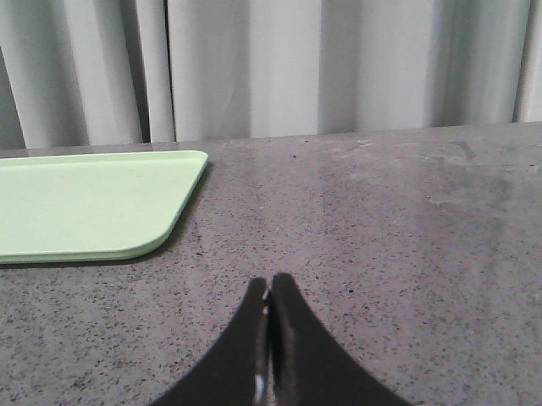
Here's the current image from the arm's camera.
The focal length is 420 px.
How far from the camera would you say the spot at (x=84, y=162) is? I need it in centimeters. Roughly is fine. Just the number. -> 57
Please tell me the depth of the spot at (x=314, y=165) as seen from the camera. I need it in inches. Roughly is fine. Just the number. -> 20
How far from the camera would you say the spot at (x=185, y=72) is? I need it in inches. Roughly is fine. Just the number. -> 25
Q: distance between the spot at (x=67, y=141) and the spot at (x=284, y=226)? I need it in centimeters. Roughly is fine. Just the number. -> 50
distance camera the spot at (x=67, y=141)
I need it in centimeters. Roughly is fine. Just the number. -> 71
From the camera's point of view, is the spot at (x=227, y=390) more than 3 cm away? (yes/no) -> Yes.
